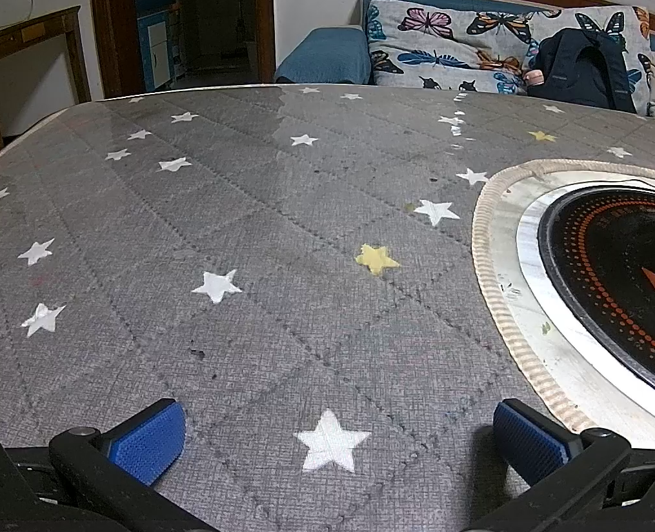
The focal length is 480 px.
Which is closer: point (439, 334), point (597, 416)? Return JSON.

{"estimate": "point (597, 416)"}

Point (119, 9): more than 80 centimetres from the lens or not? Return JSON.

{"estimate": true}

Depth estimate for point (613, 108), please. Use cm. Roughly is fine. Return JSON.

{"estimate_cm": 116}

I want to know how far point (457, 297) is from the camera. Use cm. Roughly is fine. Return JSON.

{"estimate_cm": 19}

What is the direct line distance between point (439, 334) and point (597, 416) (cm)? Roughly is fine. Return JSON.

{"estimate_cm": 7}

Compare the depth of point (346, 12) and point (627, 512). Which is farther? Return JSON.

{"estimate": "point (346, 12)"}

